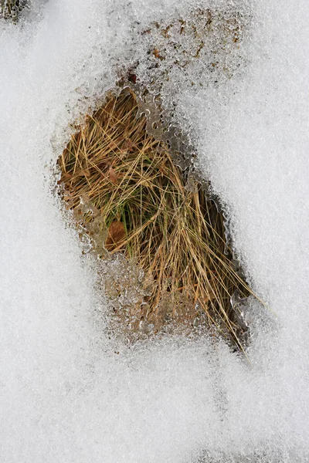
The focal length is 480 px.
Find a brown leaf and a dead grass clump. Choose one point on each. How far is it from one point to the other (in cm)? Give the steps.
Brown leaf: at (115, 235), depth ≈ 69.4 cm
Dead grass clump: at (149, 225), depth ≈ 70.4 cm
Offset across the image ≈ 5.1 cm
Depth offset = 70.4 - 69.4 = 1.0 cm
Total distance = √(offset across the image² + depth offset²) = √(5.1² + 1.0²) = 5.2 cm
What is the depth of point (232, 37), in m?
0.62
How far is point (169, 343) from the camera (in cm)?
66.6
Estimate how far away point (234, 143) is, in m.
0.63
